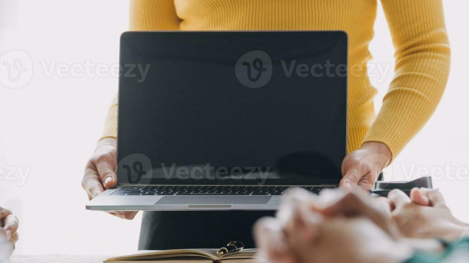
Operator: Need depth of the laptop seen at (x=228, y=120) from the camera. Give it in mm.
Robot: Approx. 866 mm.
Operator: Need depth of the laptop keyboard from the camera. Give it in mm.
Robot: Approx. 844 mm.
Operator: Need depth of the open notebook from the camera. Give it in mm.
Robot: Approx. 687 mm.
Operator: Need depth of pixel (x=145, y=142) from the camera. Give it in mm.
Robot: Approx. 862 mm.
